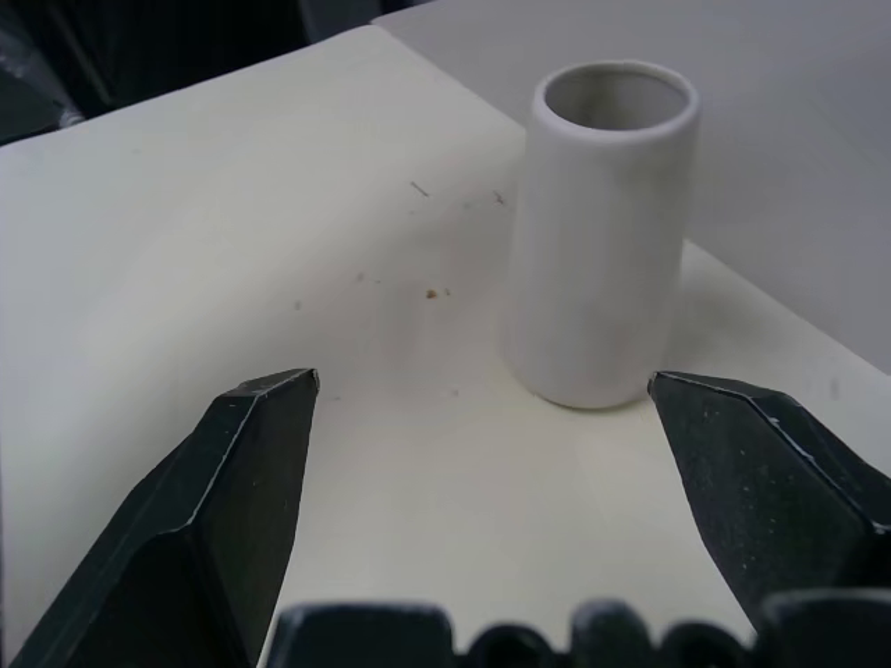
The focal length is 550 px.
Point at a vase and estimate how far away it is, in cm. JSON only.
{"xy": [597, 251], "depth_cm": 20.9}
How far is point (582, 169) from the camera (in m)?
0.187
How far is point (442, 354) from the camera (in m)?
0.309
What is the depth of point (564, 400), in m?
0.268
